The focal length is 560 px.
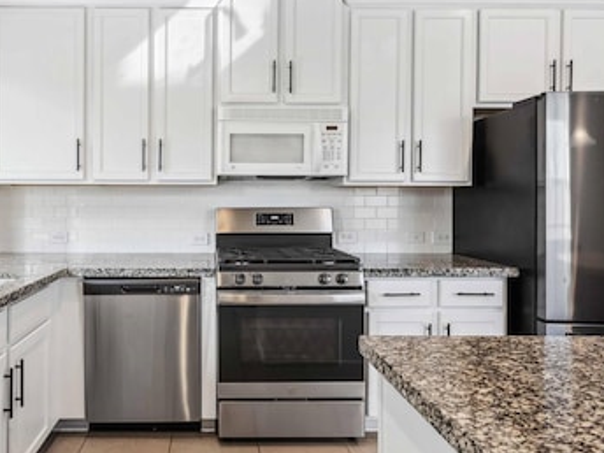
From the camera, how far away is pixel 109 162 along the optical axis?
314cm

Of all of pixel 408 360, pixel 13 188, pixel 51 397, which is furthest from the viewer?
pixel 13 188

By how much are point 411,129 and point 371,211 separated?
612mm

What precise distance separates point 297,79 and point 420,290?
1359 millimetres

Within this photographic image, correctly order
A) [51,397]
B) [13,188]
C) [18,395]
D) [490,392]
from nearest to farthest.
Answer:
1. [490,392]
2. [18,395]
3. [51,397]
4. [13,188]

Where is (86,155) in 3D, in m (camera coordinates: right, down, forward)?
(-1.25, -0.42, 3.12)

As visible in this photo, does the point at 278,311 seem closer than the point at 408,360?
No

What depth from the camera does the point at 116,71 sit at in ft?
10.2

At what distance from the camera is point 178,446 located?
9.40ft

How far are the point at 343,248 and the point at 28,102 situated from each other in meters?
2.14

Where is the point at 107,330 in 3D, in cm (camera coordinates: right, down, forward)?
(-103, 56, 287)

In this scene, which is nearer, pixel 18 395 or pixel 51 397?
pixel 18 395

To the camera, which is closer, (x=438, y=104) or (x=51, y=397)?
(x=51, y=397)

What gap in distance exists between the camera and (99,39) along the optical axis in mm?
3090

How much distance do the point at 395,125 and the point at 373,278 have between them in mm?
937

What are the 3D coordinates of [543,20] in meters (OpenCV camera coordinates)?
(1.37, -1.20, 3.52)

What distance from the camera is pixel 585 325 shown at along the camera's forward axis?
9.67ft

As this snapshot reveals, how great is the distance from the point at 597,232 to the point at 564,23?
1360 millimetres

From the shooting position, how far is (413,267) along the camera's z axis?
10.4ft

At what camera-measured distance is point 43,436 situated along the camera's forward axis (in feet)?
8.39

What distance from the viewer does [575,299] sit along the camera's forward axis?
2935 millimetres

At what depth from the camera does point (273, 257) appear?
314 centimetres

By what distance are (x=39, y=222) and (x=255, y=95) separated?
5.30 feet
